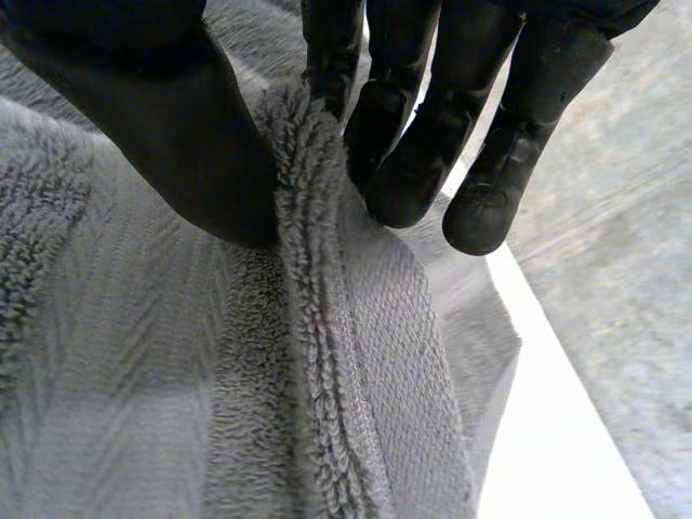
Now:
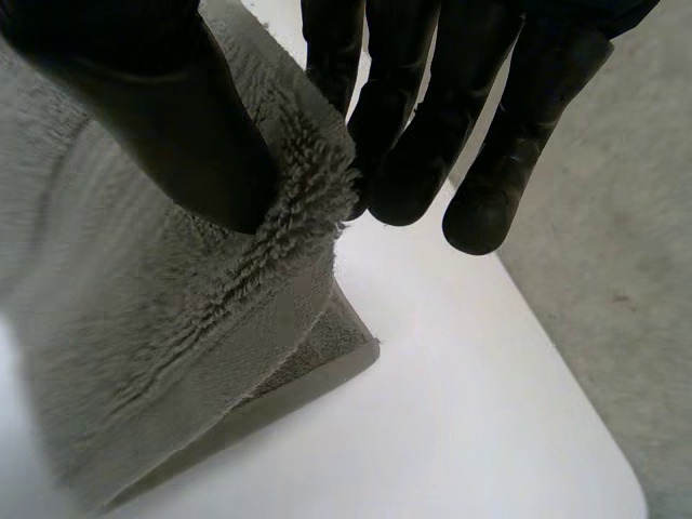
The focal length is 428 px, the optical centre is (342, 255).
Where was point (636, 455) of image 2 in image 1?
out of view
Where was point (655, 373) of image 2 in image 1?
out of view
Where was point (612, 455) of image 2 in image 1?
out of view
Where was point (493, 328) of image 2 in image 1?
out of view
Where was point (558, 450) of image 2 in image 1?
out of view
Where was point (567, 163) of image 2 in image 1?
out of view
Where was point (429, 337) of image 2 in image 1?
out of view
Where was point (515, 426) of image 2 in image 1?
out of view
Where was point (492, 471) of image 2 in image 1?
out of view
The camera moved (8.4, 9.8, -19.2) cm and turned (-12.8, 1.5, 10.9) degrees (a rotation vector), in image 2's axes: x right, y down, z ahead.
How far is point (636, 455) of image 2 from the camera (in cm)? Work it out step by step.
In image 1: out of view, so can't triangulate
Depth by eye ≈ 55.5 cm
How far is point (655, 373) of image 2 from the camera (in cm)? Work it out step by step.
In image 1: out of view, so can't triangulate
Depth by eye ≈ 52.8 cm
